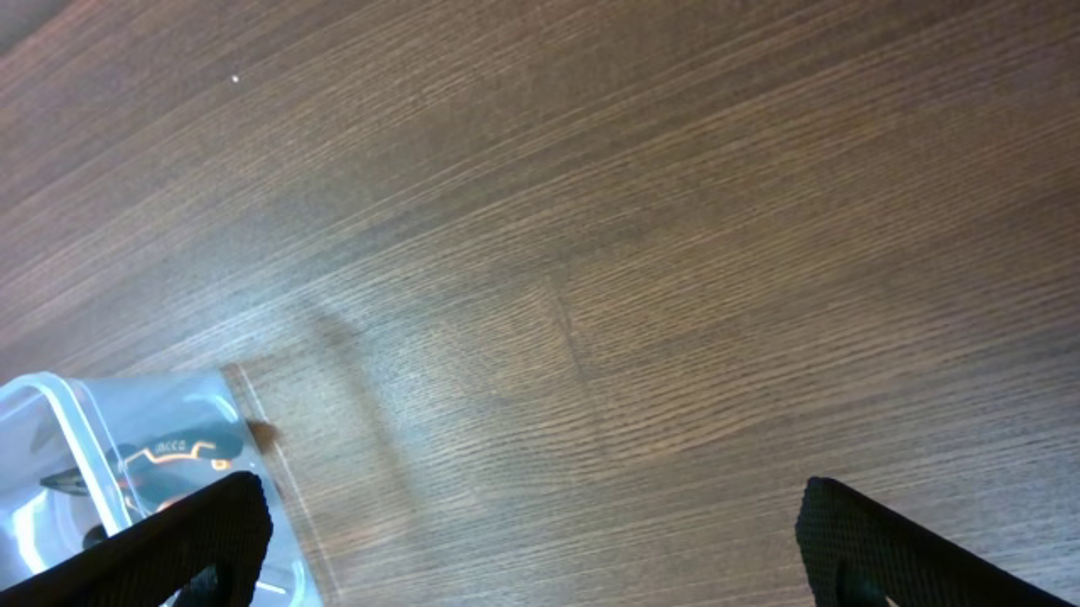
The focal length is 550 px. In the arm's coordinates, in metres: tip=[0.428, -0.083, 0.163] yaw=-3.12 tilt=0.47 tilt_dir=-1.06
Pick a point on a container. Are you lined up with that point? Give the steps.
Container: at (113, 444)
Spot straight below the gripper: (621, 366)
Error right in the picture ≈ -0.208 m
Error up in the picture ≈ -0.030 m
Picture right, in the arm's axes = (cos(yaw), sin(yaw)) = (cos(-3.12), sin(-3.12)) = (-1.000, -0.022)
Picture up, in the arm's axes = (-sin(yaw), cos(yaw)) = (0.022, -1.000)
Move = error right × picture right + error up × picture up = -0.208 × (-1.000, -0.022) + (-0.030) × (0.022, -1.000) = (0.207, 0.035) m
New position = tip + move = (0.428, -0.083) + (0.207, 0.035) = (0.635, -0.048) m
Distance to move = √(0.207² + 0.035²) = 0.210 m
Lined up (within 0.02 m)? 0.210 ≥ 0.02, so no
